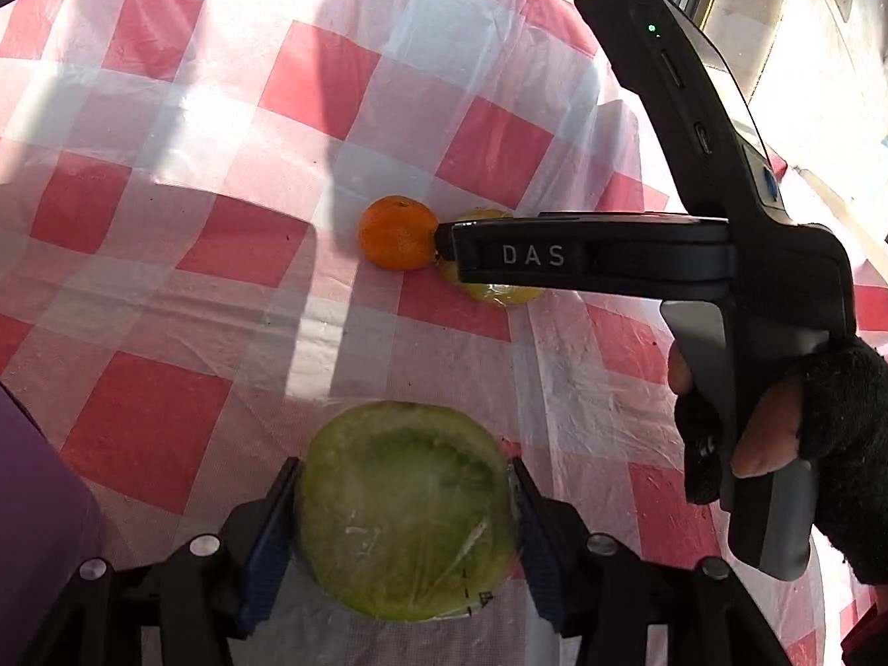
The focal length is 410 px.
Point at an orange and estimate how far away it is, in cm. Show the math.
Position in the image: (398, 233)
Edges: (358, 230), (434, 235)
Size in pixels = sqrt((434 - 358)^2 + (235 - 230)^2) = 76 px
Real size ≈ 3.7 cm
Depth = focal length * real size / size in pixels = 410 * 3.7 / 76 = 20.0 cm
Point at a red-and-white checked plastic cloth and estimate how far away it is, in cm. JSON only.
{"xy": [314, 77], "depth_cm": 17.3}
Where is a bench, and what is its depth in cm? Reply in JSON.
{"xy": [143, 421], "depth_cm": 12.2}
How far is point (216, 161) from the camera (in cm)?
18.9
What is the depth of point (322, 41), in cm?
16.0
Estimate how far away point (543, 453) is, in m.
0.15
